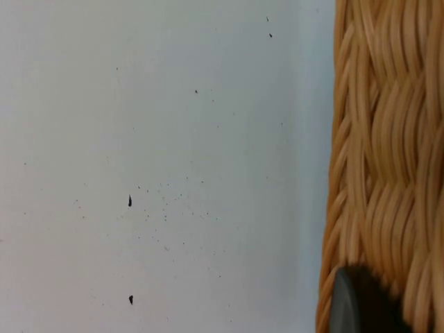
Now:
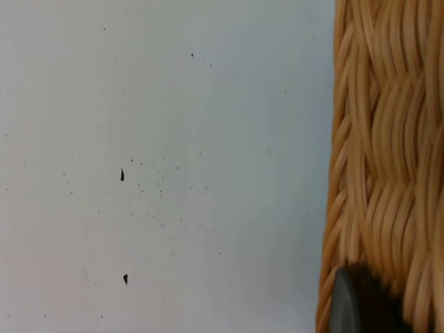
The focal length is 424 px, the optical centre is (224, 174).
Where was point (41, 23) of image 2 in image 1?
[60, 63]
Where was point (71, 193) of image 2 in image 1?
[83, 218]
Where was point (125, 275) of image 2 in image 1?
[131, 296]
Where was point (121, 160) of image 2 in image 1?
[128, 187]
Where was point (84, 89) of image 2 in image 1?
[97, 123]
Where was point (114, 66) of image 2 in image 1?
[125, 101]
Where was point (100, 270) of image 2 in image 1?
[107, 291]
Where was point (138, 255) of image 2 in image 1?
[143, 277]
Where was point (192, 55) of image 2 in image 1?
[196, 91]
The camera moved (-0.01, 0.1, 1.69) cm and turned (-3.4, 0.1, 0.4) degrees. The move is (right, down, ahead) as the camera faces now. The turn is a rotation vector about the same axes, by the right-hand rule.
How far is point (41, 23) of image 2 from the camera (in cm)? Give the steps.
In image 1: (60, 63)
Lens distortion: small
Without the rotation = (60, 63) rotated by (3.4, -0.1, -0.4) degrees = (55, 37)
Disparity in x = 55 − 41 = 14 px
Pixels from centre = 55 − 224 = -169 px
Depth = (focal length × move right − pixels from centre × move ahead) / disparity = (424 × (-0.01) − (-169) × 1.69) / 14 = (-4.24 − (-285.61)) / 14 = 281.37 / 14 = 20.1 cm
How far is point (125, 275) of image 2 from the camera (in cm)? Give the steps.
In image 1: (131, 296)
Lens distortion: small
Without the rotation = (131, 296) rotated by (3.4, -0.1, -0.4) degrees = (132, 270)
Disparity in x = 132 − 125 = 7 px, too small to triangulate
Depth ≈ 22.6 cm
